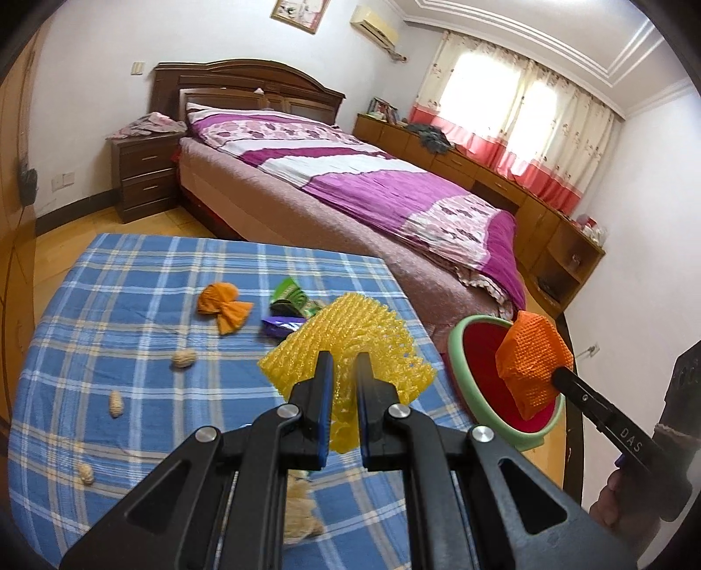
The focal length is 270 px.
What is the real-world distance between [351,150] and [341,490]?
2008 mm

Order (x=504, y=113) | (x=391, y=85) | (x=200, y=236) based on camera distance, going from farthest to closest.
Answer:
(x=391, y=85) → (x=504, y=113) → (x=200, y=236)

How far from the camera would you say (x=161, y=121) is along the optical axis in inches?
43.12

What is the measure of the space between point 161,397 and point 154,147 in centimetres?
158.2

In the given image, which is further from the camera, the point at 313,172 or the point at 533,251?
the point at 533,251

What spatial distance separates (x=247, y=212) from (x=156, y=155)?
2.687 ft

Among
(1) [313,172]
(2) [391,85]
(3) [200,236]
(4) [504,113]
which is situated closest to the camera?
(1) [313,172]

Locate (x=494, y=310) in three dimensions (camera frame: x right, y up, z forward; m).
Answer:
(0.441, -0.061, 0.723)

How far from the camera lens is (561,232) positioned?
1.958 metres

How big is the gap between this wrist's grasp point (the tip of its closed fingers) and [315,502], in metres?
0.158

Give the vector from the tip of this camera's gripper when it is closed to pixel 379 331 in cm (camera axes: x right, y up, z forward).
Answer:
(1.7, 1.3, 0.9)

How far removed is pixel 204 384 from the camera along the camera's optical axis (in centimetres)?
23.1

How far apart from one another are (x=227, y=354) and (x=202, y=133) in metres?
1.612

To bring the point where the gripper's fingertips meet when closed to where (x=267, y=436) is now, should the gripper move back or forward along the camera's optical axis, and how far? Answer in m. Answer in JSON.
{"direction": "back", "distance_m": 0.066}

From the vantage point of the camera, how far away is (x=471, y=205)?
5.028 feet

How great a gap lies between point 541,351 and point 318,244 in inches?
32.31

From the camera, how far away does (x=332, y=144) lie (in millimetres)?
1798

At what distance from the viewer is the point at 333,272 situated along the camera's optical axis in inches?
17.87

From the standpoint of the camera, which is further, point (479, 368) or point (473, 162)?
point (473, 162)

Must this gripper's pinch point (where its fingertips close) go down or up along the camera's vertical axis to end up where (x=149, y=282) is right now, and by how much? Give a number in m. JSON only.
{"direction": "up", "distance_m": 0.045}

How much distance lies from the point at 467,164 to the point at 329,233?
8.273 ft

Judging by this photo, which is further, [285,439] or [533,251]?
[533,251]

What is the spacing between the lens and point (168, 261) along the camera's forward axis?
1.116 ft

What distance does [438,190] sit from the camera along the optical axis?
156.5 cm

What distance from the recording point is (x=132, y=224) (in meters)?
1.209

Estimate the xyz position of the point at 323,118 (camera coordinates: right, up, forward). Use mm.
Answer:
(-251, 1824, 2450)

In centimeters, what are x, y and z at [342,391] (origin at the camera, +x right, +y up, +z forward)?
(-0.2, -4.5, 11.3)
